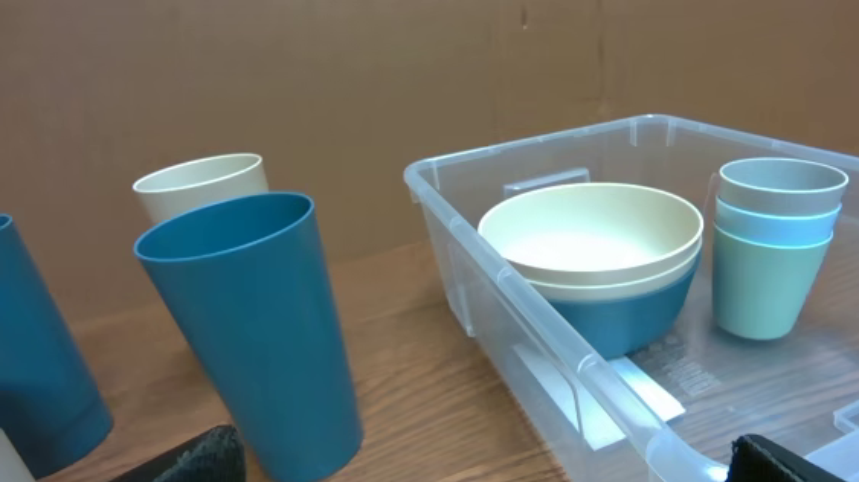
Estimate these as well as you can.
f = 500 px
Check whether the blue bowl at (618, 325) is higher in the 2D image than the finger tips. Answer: Yes.
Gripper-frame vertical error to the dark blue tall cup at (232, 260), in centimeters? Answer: The TCP, moving up or down in gripper coordinates to center on the dark blue tall cup at (232, 260), needs to go 2.2 cm down.
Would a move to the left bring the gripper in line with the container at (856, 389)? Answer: no
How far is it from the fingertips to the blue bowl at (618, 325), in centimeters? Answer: I'd put it at 26.0 cm.
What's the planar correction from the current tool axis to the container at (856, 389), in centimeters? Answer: To line the gripper up with the container at (856, 389) in its own frame, it should move 24.5 cm right and 14.0 cm down.
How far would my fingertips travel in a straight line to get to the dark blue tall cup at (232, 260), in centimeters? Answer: About 18.4 cm from the dark blue tall cup at (232, 260).
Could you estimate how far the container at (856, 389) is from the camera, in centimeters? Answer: Somewhere near 32.8 cm.
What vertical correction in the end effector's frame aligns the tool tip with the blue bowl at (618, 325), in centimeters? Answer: The TCP, moving up or down in gripper coordinates to center on the blue bowl at (618, 325), needs to go 10.8 cm down.
